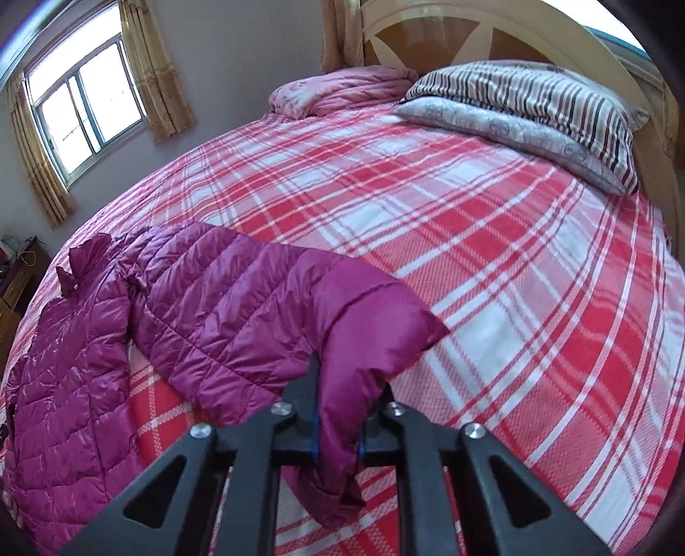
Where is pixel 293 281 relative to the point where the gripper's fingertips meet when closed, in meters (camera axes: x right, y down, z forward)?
(-0.026, -0.043, 0.027)

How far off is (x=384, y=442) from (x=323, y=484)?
0.030 meters

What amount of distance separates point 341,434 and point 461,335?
0.095 metres

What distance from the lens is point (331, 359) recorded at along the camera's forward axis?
9.7 centimetres

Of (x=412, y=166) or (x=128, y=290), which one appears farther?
(x=412, y=166)

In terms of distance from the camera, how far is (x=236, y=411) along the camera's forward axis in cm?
12.5

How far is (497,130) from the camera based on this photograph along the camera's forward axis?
29.8 cm

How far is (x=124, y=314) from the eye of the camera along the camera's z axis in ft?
0.617

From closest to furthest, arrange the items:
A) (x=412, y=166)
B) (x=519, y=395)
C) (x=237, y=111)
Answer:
(x=519, y=395)
(x=412, y=166)
(x=237, y=111)

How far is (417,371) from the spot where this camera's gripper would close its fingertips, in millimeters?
43

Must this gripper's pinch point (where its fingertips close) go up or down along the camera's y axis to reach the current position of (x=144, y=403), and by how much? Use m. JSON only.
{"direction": "down", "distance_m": 0.047}

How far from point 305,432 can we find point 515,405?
108mm

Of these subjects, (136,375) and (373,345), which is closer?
(373,345)

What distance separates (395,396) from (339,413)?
0.054m

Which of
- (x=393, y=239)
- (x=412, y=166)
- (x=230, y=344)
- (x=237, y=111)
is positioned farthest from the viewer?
(x=237, y=111)

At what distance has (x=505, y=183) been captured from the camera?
0.228 metres

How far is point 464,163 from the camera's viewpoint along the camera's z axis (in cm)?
27.5

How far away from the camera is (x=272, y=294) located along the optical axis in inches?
6.24

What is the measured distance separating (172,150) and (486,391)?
2.119 metres

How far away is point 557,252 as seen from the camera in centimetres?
15.6

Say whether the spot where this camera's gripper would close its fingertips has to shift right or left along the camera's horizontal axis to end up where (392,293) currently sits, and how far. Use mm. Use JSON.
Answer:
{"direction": "right", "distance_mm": 25}

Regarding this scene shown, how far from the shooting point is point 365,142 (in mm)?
388

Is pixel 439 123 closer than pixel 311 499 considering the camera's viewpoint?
No

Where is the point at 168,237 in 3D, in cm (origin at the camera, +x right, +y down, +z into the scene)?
(-17.9, -5.9, 23.8)

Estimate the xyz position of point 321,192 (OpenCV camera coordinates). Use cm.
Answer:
(-1.5, -11.6, 28.8)

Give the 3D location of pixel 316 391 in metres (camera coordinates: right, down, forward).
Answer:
(-0.007, 0.036, 0.091)

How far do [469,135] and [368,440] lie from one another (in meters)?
0.476
